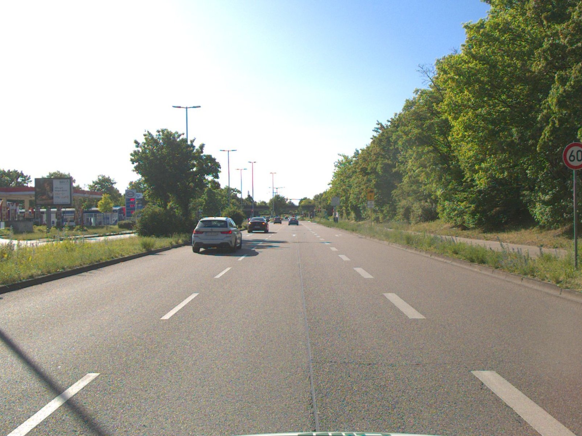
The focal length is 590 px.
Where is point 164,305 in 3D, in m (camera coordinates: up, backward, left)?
(-1.46, -10.36, 2.21)

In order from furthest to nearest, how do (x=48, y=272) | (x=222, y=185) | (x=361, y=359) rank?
(x=222, y=185) > (x=48, y=272) > (x=361, y=359)

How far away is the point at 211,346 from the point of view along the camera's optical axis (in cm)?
703

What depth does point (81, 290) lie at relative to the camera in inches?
490

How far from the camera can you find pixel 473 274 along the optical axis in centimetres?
1544

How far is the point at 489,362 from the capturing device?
6154mm

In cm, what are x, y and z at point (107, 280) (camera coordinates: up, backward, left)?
(-145, -1454, 447)

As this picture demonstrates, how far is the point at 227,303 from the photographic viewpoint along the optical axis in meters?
10.6

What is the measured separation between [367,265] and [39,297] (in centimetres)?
1056

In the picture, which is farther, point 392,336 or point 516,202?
point 516,202

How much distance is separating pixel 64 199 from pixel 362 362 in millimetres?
61149

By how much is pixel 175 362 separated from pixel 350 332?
8.42ft

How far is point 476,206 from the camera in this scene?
105ft

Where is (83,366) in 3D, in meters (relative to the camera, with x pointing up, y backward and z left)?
(-1.46, -6.13, 2.13)

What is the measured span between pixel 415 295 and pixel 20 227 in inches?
2614

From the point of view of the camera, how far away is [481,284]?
43.2ft

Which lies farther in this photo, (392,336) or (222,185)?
(222,185)

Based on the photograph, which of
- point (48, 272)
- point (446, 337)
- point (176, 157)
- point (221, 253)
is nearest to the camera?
point (446, 337)

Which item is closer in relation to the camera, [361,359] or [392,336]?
[361,359]

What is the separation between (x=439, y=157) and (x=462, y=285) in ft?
90.6

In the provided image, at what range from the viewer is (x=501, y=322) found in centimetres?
846

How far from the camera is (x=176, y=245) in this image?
2922cm

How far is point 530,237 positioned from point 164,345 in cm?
2216
